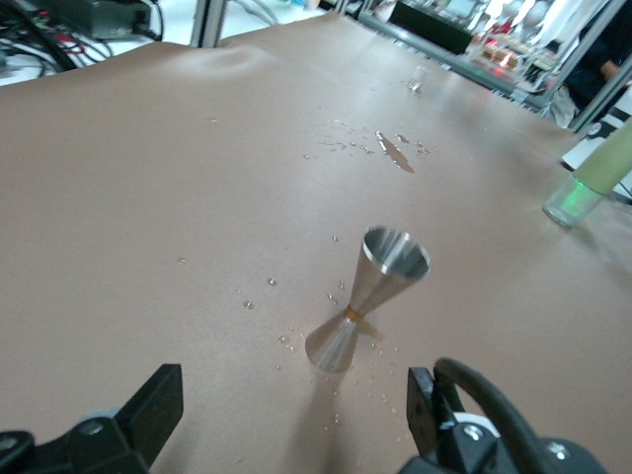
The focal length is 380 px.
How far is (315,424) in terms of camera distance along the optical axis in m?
0.27

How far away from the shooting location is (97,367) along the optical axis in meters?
0.24

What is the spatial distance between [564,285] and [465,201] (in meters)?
0.20

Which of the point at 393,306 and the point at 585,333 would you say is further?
the point at 585,333

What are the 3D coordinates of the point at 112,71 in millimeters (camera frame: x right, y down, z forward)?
(-292, -240, 535)

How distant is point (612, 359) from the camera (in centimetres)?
46.5

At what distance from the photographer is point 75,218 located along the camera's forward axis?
1.054ft

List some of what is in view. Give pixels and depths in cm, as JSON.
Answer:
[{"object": "silver cup", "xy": [367, 298], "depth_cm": 25.6}]

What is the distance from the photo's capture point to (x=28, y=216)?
1.002ft

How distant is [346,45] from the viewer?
1251mm

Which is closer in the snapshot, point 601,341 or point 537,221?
point 601,341

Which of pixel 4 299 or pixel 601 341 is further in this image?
pixel 601 341

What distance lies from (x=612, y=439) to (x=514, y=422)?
38.4 cm

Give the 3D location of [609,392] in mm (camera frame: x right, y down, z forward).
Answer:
(319, 166, 417)

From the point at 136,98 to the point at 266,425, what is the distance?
0.45 m

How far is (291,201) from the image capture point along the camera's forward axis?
460mm

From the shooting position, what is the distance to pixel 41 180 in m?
0.34

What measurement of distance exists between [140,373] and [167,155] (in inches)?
10.64
